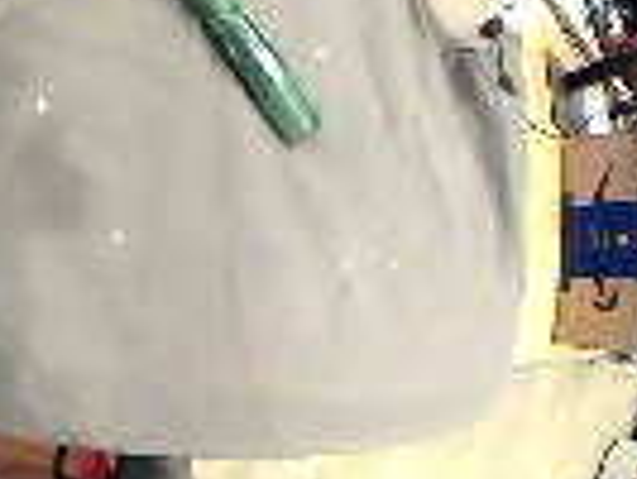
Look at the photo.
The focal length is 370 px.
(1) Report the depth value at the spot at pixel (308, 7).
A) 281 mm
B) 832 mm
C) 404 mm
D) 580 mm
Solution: A
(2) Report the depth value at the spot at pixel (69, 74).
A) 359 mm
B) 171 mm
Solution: B
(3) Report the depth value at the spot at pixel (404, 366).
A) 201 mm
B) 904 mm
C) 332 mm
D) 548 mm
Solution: C
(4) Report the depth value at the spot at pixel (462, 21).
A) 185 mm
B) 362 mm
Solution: B
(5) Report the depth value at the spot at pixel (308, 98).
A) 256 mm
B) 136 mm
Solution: A
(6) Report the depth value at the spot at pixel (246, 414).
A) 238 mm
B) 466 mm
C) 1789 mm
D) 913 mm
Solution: A
